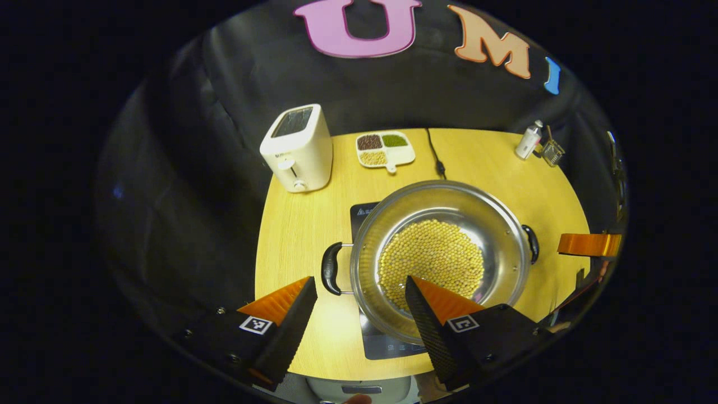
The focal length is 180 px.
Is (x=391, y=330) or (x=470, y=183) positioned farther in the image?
(x=470, y=183)

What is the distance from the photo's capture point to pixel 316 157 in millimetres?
358

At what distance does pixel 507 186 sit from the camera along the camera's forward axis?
0.38 meters

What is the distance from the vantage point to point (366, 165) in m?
0.44

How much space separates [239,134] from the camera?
0.50 metres

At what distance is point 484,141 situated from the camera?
19.74 inches

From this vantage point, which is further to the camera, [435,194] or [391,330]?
[435,194]

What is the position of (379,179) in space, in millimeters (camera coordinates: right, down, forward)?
(46, -70, 416)

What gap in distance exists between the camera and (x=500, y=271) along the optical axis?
22.3 centimetres

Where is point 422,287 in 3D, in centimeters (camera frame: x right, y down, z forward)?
(5.0, 7.4, 12.4)

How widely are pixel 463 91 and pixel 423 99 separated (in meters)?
0.16

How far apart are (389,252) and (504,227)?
0.690 feet

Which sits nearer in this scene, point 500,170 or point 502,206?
point 502,206

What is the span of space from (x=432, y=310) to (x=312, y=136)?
1.185 feet

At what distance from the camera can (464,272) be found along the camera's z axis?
0.814 feet

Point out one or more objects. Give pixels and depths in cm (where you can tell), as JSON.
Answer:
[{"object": "small bottle", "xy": [527, 141]}, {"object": "steel pot", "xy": [449, 202], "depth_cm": 28.2}, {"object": "round wooden table", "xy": [297, 235], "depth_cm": 36.7}, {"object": "power cord", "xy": [439, 164]}, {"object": "black induction cooktop", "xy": [362, 214]}, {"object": "white toaster", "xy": [297, 147], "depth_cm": 31.7}]

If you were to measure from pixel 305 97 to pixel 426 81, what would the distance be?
1.228 feet

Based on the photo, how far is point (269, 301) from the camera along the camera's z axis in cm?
9.6
